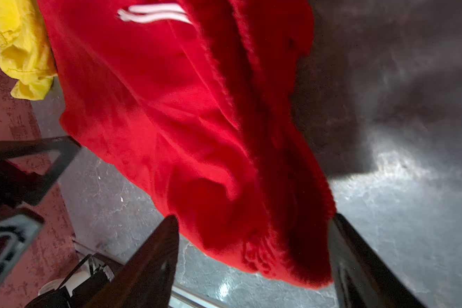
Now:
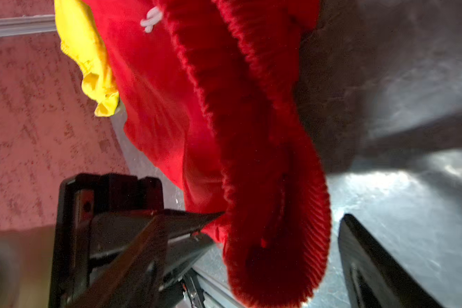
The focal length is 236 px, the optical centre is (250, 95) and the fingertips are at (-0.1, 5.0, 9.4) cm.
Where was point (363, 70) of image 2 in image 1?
[345, 108]
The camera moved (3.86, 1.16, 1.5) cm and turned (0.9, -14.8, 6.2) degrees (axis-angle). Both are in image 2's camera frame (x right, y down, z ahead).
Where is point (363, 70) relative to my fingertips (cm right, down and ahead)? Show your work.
Match in image 1: (345, 108)
Lens distortion: small
Corrected for the turn = (345, 108) rotated by (-0.9, 14.8, -6.2) degrees = (427, 98)
Shift in x = 427 - 363 = 64 px
Pixels from centre = 427 - 250 = 177 px
Depth = (focal length · move right - pixels from centre · move ahead) / shift = (236 · 3.86 - 177 · 1.5) / 64 = (910.96 - 265.5) / 64 = 645.46 / 64 = 10.1 cm
Right of the camera = (x - centre x) · depth / focal length = (363 - 250) · 10.1 / 236 = 4.8 cm
Down from the camera = (y - centre y) · depth / focal length = (70 - 95) · 10.1 / 236 = -1.1 cm
Offset = (right, down, depth) - fingertips = (4.8, -1.1, 10.1) - (-0.1, 5.0, 9.4) = (4.9, -6.1, 0.7) cm
Between the fingers? no
